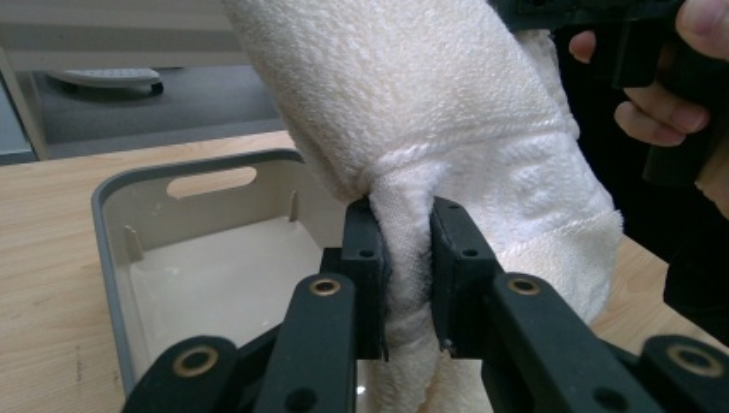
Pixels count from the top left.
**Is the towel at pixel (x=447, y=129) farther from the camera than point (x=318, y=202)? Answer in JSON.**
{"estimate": false}

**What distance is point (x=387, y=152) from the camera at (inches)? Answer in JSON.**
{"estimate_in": 3.7}

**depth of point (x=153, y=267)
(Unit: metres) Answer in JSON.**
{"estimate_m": 0.342}

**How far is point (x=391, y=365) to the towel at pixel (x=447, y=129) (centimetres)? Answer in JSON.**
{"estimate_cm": 6.3}

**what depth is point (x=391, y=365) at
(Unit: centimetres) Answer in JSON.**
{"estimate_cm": 9.0}

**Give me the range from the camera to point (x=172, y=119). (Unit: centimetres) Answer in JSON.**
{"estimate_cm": 159.0}

